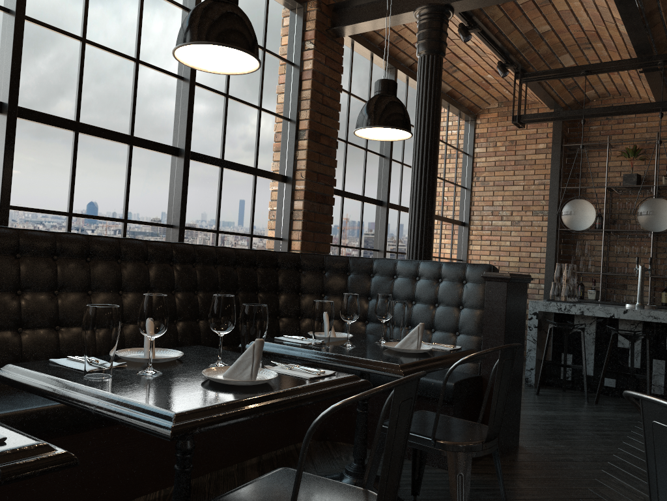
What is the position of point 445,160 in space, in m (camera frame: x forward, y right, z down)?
(7.96, 1.54, -1.23)

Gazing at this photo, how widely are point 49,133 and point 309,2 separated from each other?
2.76 metres

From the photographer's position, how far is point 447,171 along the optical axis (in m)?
8.06

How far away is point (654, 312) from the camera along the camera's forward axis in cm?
543

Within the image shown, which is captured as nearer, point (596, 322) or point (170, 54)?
point (170, 54)

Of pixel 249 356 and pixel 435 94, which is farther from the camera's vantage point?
pixel 435 94

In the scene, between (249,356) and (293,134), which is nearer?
(249,356)

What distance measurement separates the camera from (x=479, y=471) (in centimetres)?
333

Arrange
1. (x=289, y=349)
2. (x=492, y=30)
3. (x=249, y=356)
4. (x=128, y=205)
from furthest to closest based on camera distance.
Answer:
(x=492, y=30)
(x=128, y=205)
(x=289, y=349)
(x=249, y=356)

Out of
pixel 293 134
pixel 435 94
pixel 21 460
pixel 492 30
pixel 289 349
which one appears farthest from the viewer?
pixel 492 30

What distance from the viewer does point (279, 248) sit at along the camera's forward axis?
203 inches

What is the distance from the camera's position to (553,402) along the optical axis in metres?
5.37

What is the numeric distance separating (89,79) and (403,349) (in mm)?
2578

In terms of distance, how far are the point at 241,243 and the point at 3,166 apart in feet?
6.46

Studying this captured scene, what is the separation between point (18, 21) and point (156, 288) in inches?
64.2

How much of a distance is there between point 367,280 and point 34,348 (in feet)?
7.47

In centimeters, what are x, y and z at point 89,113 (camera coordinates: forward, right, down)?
(361, -152, -86)

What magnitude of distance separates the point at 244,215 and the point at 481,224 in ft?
15.4

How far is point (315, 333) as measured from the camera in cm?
258

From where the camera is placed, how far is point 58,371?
173cm

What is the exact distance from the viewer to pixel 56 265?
2.87 meters

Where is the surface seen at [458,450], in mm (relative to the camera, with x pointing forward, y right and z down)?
(2282, 495, 789)

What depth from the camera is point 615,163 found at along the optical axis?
25.8ft
